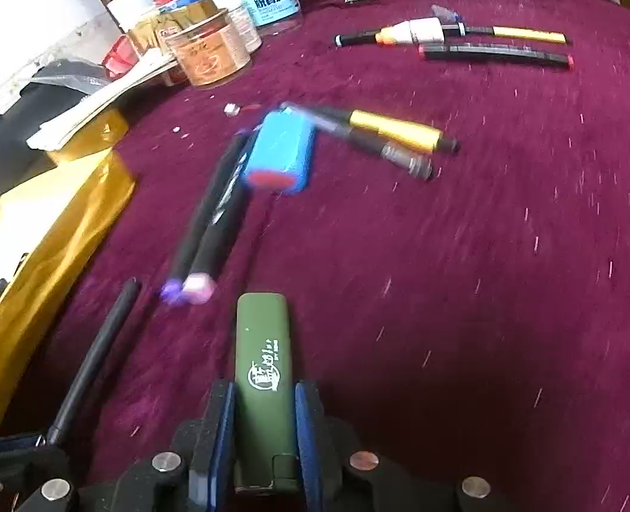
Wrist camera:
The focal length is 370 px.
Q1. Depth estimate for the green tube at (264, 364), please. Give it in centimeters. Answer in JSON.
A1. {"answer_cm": 12.6}

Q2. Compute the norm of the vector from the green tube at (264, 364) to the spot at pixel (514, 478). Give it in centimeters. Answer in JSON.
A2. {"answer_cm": 9.8}

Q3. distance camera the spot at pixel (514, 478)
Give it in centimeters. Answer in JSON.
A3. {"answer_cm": 9.2}

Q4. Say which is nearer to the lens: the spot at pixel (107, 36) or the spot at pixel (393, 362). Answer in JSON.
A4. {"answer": "spot at pixel (393, 362)"}

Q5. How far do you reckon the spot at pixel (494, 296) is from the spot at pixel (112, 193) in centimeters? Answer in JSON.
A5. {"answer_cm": 26.7}

